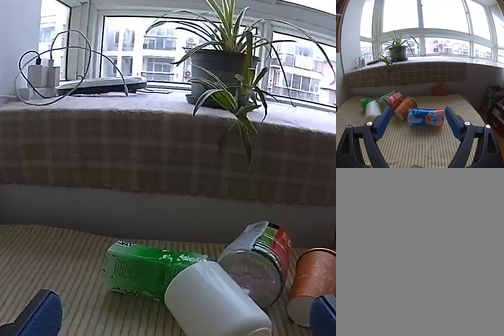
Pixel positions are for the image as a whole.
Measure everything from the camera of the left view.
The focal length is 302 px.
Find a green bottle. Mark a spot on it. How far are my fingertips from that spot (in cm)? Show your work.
Where the fingertips would meet: pixel (181, 289), depth ≈ 13.1 cm
Green bottle: pixel (140, 268), depth ≈ 32.7 cm
Ahead = object depth − fingertip depth = 32.7 − 13.1 = 19.6 cm
Right of the fingertips ≈ -4.6 cm
Down from the fingertips ≈ 2.8 cm
Distance = √(ahead² + right² + down²) = √(19.6² + (-4.6)² + 2.8²) = 20.3 cm
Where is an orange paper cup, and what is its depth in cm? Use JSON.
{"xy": [315, 284], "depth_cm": 31.1}
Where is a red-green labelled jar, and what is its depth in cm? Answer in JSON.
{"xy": [257, 262], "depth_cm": 31.2}
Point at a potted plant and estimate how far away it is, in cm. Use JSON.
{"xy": [223, 69], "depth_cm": 52.8}
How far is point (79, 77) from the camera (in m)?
1.04
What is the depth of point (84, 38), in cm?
95.2
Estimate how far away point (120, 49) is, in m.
1.09
